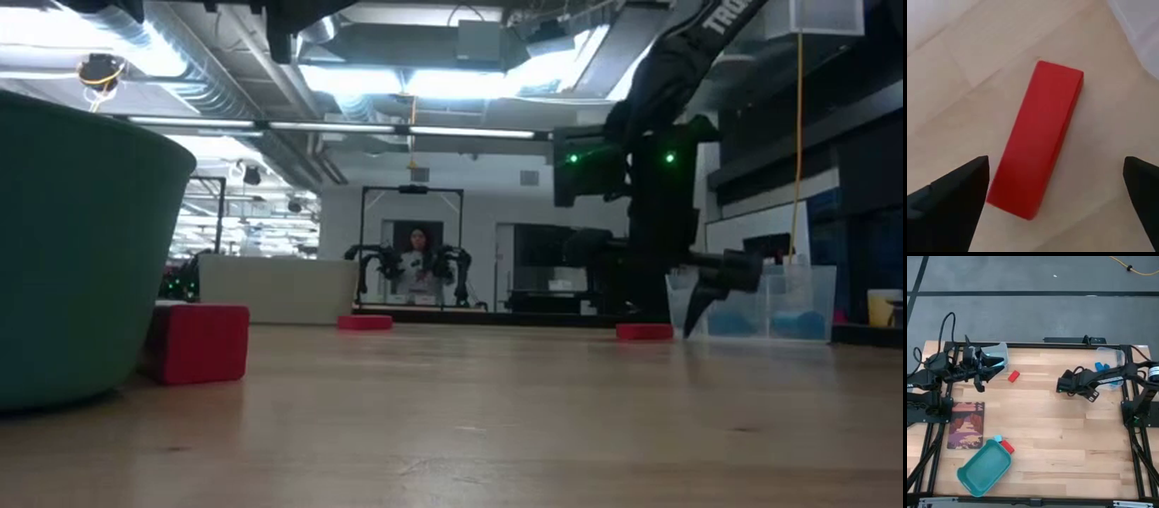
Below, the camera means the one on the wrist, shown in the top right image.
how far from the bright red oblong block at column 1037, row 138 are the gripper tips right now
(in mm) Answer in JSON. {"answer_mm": 15}
